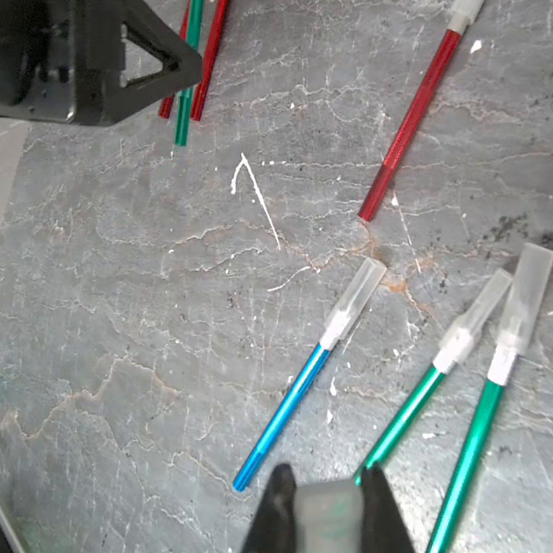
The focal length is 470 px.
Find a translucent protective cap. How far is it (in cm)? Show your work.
Position in the image: (364, 283)
Endpoints: (324, 347), (377, 260)
Apparent span = √((377 - 324)² + (347 - 260)²) = 102 px
Actual span ≈ 4.9 cm
Depth = focal length · actual span / apparent span = 470 · 4.9 / 102 = 22.6 cm
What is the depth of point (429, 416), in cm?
20.7
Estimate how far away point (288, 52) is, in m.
0.293
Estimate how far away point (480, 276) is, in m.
0.204
